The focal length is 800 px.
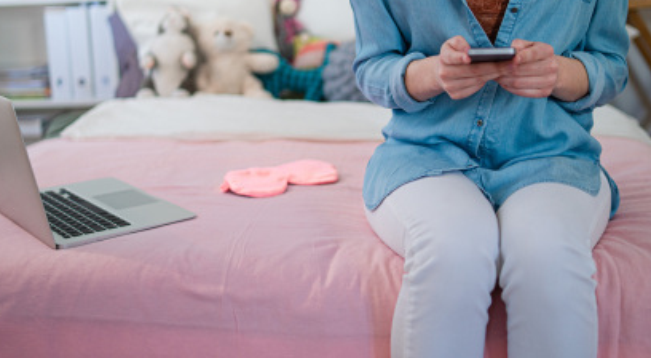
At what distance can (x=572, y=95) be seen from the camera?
1154 mm

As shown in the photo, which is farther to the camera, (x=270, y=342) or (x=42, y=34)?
(x=42, y=34)

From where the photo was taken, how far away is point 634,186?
145cm

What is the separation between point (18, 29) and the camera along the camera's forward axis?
304 centimetres

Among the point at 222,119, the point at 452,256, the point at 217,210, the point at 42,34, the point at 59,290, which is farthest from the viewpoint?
the point at 42,34

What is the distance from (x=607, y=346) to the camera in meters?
1.00

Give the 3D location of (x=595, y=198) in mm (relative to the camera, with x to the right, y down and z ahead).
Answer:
(388, 29, 1131)

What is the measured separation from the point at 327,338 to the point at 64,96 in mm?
1988

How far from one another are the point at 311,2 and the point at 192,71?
458 mm

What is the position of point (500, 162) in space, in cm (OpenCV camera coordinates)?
(27, -3, 121)

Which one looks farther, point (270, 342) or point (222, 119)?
point (222, 119)

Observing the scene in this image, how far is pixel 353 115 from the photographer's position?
2.14 meters

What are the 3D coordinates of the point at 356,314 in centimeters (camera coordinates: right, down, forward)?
(4, 18, 106)

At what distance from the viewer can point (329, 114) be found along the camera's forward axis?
2.15 meters

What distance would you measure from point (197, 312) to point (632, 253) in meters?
0.61

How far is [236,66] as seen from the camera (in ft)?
7.92

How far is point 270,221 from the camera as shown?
129cm

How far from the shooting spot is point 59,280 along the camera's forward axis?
1.14m

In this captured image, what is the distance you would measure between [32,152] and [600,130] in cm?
136

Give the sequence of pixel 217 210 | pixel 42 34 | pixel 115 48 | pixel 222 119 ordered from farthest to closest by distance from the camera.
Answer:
pixel 42 34 > pixel 115 48 > pixel 222 119 > pixel 217 210

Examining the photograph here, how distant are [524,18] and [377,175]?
12.7 inches

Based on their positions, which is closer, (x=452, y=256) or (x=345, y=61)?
(x=452, y=256)

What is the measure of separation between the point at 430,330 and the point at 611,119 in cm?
133
